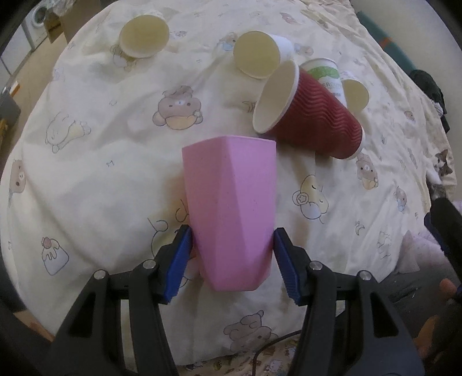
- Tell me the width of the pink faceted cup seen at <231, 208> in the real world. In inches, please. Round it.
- I'd put it at 2 in.
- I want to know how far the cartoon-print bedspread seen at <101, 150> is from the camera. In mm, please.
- Its depth is about 136 mm.
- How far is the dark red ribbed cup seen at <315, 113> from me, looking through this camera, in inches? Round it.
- Maybe 5 in.
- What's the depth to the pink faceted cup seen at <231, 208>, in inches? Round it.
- The depth is 4 in.
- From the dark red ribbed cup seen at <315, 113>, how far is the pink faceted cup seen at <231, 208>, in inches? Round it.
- Around 5 in, point to point.
